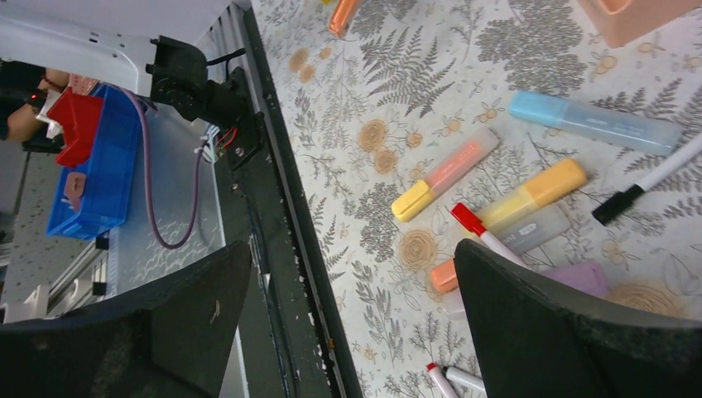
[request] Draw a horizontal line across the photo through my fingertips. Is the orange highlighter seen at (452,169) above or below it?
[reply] above
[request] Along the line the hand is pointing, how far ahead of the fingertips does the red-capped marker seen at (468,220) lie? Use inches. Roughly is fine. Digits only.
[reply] 4
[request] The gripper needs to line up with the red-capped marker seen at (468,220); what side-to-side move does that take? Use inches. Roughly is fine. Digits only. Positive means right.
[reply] +4
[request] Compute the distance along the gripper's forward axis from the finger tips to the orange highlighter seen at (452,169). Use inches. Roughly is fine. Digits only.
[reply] 6
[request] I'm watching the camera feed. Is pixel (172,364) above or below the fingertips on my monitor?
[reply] below
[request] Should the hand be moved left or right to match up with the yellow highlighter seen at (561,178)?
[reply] right
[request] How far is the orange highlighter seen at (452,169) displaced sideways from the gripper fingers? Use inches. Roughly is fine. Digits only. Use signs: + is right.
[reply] +4
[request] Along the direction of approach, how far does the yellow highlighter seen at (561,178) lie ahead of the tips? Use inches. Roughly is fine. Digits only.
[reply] 4
